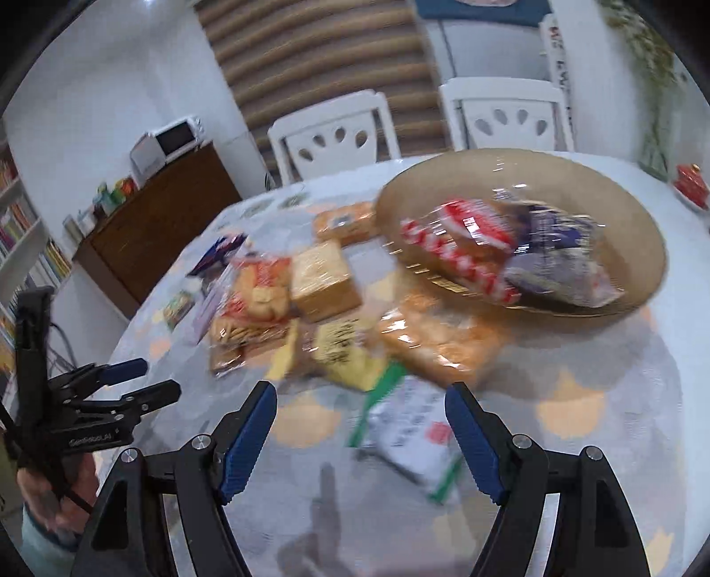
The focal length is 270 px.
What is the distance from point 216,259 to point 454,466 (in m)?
0.348

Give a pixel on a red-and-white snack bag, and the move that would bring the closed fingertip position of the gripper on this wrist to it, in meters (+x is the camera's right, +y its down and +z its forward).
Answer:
(464, 245), offset (0.078, -0.087, 0.056)

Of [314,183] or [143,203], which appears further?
[143,203]

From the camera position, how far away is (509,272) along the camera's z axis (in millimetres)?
165

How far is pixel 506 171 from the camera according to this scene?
10.29 inches

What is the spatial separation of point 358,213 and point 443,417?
9.70 inches

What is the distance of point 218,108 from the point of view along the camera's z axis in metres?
1.334

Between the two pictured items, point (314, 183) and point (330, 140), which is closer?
point (314, 183)

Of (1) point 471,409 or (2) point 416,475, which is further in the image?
(2) point 416,475

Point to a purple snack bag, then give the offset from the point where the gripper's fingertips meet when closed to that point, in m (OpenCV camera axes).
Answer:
(559, 262), offset (0.130, -0.070, 0.010)

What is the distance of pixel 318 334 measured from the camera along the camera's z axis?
0.206m

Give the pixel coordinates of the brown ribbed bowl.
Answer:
(577, 177)

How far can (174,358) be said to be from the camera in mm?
287

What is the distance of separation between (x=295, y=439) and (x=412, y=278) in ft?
0.571

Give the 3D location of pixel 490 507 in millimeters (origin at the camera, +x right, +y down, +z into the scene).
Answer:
(76, 109, 113)

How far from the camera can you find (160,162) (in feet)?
3.721

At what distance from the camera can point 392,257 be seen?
0.284 m

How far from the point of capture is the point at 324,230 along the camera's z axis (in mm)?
307

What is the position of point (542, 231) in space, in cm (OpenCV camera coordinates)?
(12.9, -5.7, 15.3)

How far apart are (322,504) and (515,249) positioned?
215mm
